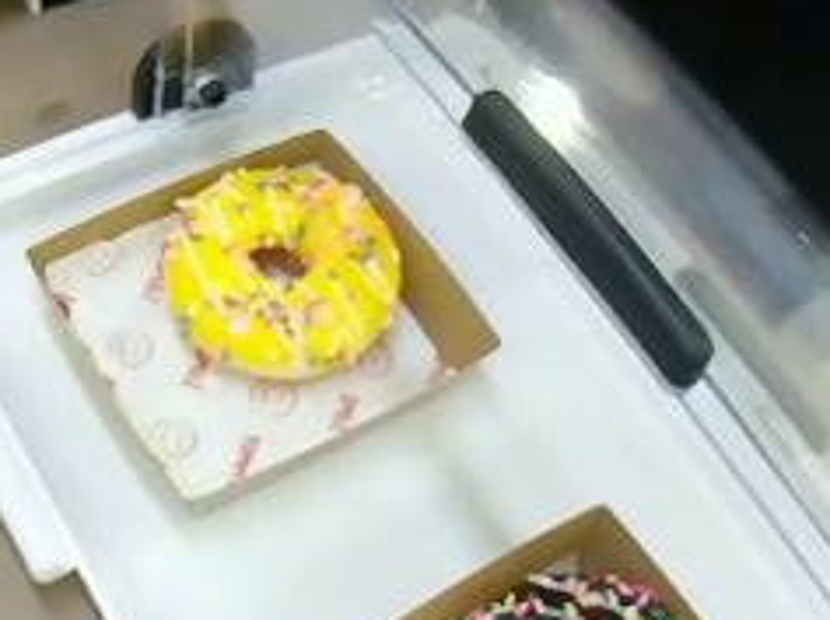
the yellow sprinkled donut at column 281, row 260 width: 92 mm.
